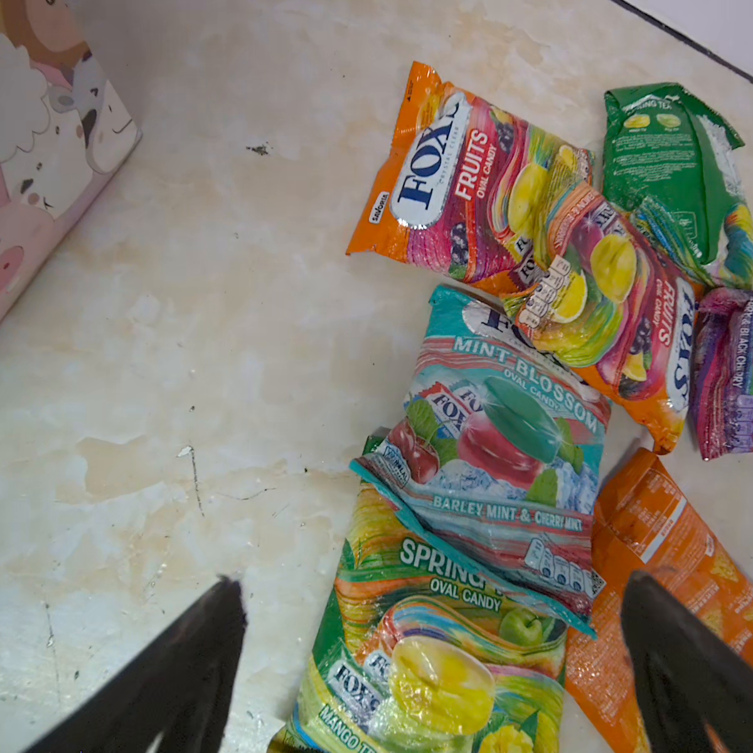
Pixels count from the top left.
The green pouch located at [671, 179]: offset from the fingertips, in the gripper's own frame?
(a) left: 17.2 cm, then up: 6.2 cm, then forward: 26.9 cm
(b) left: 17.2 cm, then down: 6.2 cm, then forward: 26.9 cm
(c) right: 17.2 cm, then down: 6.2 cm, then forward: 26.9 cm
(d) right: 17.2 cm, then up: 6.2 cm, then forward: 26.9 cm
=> d
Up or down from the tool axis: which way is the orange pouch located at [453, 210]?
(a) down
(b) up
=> b
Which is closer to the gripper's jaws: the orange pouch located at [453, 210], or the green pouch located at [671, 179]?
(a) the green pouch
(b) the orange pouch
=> b
